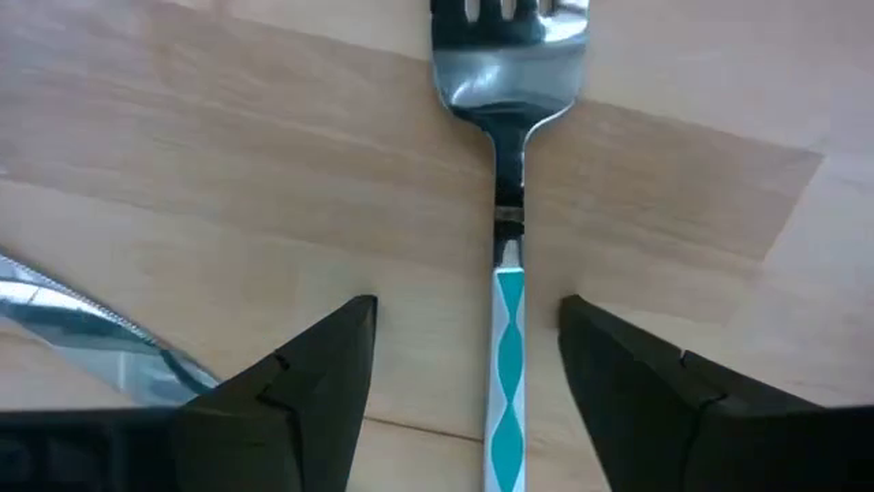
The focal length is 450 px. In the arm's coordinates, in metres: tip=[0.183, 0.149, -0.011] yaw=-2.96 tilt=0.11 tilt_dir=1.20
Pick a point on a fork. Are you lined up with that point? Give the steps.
Fork: pixel (508, 163)
Where the gripper would land: (476, 313)
Error right in the picture ≈ 0.005 m
Error up in the picture ≈ 0.039 m
Picture right, in the arm's axes = (cos(yaw), sin(yaw)) = (cos(-2.96), sin(-2.96)) = (-0.984, -0.181)
Picture up, in the arm's axes = (-sin(yaw), cos(yaw)) = (0.181, -0.984)
Move = error right × picture right + error up × picture up = 0.005 × (-0.984, -0.181) + 0.039 × (0.181, -0.984) = (0.002, -0.039) m
New position = tip + move = (0.183, 0.149) + (0.002, -0.039) = (0.185, 0.110) m
Distance to move = √(0.002² + (-0.039)²) = 0.039 m
Lined up (within 0.02 m)? 0.039 ≥ 0.02, so no
